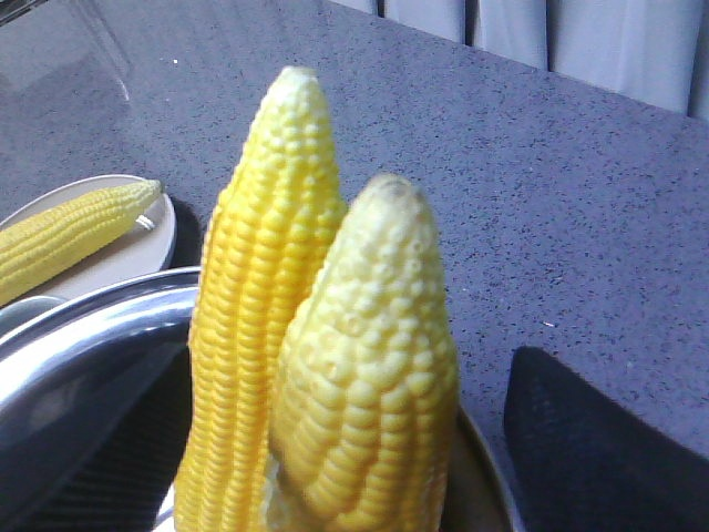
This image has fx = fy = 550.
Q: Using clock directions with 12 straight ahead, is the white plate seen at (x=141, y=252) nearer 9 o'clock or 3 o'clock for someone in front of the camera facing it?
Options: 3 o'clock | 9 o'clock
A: 3 o'clock
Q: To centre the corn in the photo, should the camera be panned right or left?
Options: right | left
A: left
